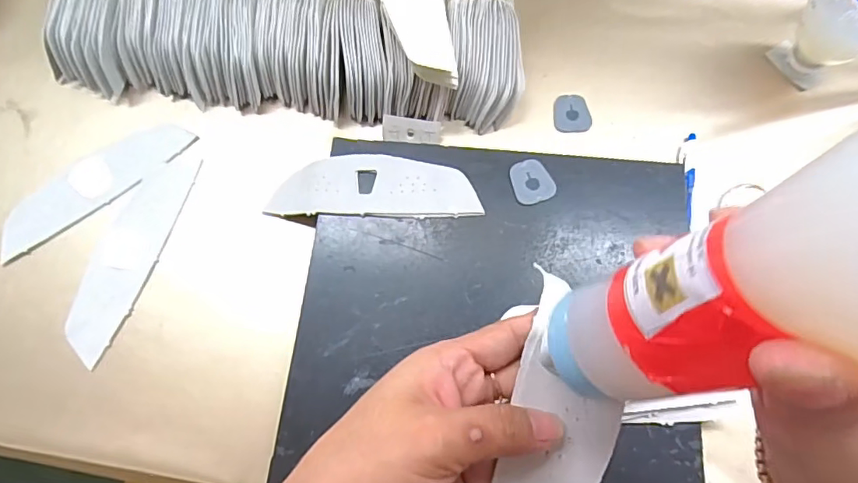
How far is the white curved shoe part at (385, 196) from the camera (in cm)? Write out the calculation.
Opposite edges: (266, 203), (483, 206)
Physical span: about 18.5 cm
Span in the image = sqrt((483 - 266)^2 + (206 - 203)^2) = 217 px
Focal length: about 520 px
Depth = focal length * physical span / span in the image = 520 * 18.5 / 217 = 44.3 cm
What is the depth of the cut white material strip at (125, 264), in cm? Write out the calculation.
Opposite edges: (190, 157), (81, 362)
Physical span: about 20.1 cm
Span in the image = sqrt((190 - 81)^2 + (362 - 157)^2) = 232 px
Depth = focal length * physical span / span in the image = 520 * 20.1 / 232 = 45.1 cm
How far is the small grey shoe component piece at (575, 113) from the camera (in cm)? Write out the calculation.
Opposite edges: (552, 116), (591, 116)
Physical span: about 3.6 cm
Span in the image = 591 - 552 = 39 px
Depth = focal length * physical span / span in the image = 520 * 3.6 / 39 = 48.0 cm
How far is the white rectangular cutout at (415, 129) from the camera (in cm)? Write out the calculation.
Opposite edges: (382, 127), (441, 132)
Physical span: about 5.4 cm
Span in the image = sqrt((441 - 382)^2 + (132 - 127)^2) = 59 px
Depth = focal length * physical span / span in the image = 520 * 5.4 / 59 = 47.6 cm
